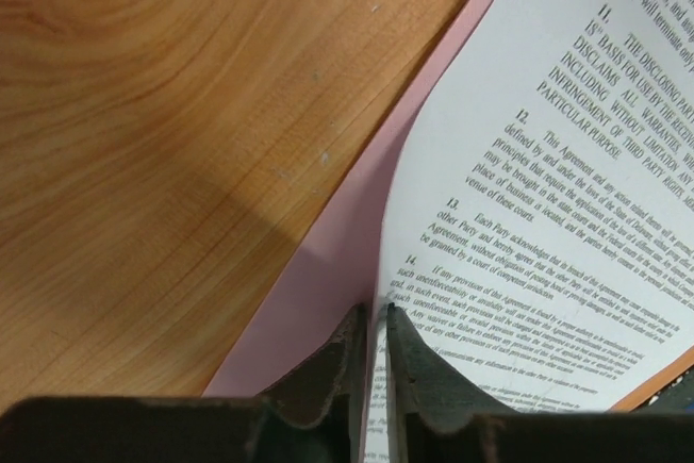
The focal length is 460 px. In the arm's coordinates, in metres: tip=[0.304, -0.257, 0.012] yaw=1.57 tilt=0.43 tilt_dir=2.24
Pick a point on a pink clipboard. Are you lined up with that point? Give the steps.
Pink clipboard: at (328, 277)
Going straight down, the gripper lands at: (372, 311)
Offset right in the picture ≈ -0.014 m
Offset up in the picture ≈ 0.017 m
Picture right, in the arm's axes = (cos(yaw), sin(yaw)) = (cos(1.57), sin(1.57)) = (0.001, 1.000)
Picture up, in the arm's axes = (-sin(yaw), cos(yaw)) = (-1.000, 0.001)
Move = offset right * picture right + offset up * picture up = -0.014 * (0.001, 1.000) + 0.017 * (-1.000, 0.001) = (-0.017, -0.014) m
New position = tip + move = (0.304, -0.257) + (-0.017, -0.014) = (0.287, -0.271) m
Length of the move = sqrt((-0.017)^2 + (-0.014)^2) = 0.022 m
Lined up (within 0.02 m)? 0.022 >= 0.02, so no
